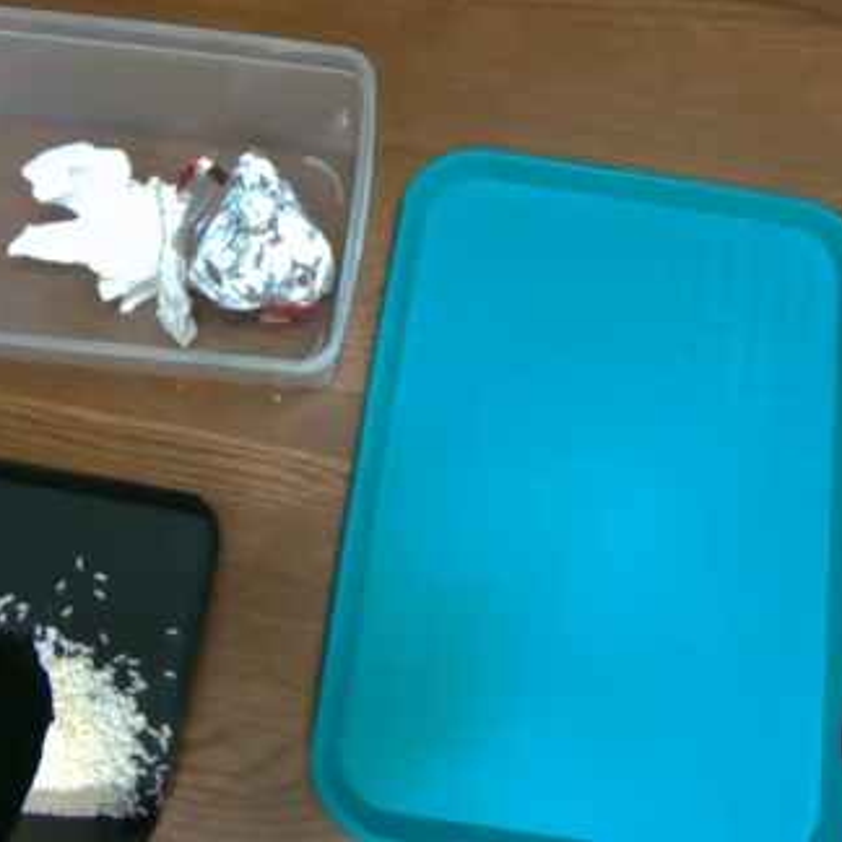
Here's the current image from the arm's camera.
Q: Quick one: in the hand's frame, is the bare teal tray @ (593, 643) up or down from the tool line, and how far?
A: Down by 28.1 cm
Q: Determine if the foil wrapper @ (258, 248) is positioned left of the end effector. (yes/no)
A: Yes
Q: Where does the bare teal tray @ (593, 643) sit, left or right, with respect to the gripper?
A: Right
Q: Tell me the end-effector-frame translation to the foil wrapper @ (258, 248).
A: Left by 11.2 cm; down by 7.6 cm; forward by 40.2 cm
